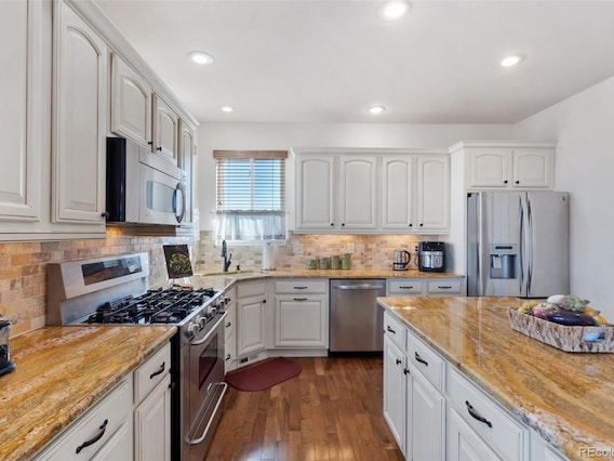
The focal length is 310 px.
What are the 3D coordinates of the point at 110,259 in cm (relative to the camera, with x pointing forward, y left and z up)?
(190, 120, -18)

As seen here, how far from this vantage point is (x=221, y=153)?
12.5ft

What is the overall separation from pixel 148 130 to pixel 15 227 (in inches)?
40.5

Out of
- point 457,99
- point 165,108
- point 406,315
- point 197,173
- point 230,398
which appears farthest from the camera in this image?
point 197,173

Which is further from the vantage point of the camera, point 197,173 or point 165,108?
point 197,173

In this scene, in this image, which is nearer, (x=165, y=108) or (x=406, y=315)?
(x=406, y=315)

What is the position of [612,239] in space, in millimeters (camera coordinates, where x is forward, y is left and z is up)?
(2706, -2604, -78)

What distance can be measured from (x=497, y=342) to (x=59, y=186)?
1.81 metres

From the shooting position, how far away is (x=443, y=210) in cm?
371

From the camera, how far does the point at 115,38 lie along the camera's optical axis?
1.46 metres

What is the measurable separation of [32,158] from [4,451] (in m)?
0.84

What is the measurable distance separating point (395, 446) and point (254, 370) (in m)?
1.49

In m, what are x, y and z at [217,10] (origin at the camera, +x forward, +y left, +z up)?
(1.84, 0.53, 1.30)

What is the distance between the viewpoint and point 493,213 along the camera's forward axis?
320cm

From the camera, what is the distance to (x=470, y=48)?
225 cm

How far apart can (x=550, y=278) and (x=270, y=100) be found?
3.32 metres

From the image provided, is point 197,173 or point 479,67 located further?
point 197,173

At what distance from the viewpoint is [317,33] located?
206 cm

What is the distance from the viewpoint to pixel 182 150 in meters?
2.35

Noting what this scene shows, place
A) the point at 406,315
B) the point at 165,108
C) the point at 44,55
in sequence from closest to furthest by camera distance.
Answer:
the point at 44,55 → the point at 406,315 → the point at 165,108

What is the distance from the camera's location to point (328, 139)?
3.89 meters

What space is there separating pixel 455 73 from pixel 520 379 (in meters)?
2.48

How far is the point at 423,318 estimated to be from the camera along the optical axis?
1.66m
